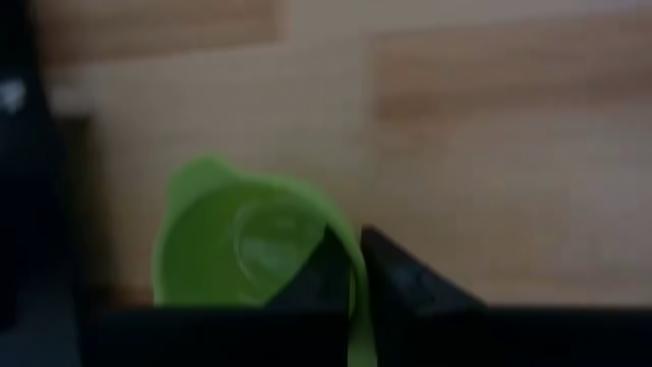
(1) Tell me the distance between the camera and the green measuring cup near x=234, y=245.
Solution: approximately 12.0 cm
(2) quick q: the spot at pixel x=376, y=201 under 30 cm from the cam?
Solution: yes
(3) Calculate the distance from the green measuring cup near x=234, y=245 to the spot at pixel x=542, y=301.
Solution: approximately 10.9 cm
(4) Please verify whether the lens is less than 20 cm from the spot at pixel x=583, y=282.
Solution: yes
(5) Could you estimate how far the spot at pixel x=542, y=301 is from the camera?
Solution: approximately 11.1 cm
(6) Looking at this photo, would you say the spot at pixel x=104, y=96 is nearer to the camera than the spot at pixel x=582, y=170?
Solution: no
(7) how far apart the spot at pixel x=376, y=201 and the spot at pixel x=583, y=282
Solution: approximately 7.3 cm
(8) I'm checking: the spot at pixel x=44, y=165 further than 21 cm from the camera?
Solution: no
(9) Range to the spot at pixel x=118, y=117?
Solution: approximately 13.2 cm
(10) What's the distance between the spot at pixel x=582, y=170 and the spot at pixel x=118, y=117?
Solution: approximately 16.9 cm
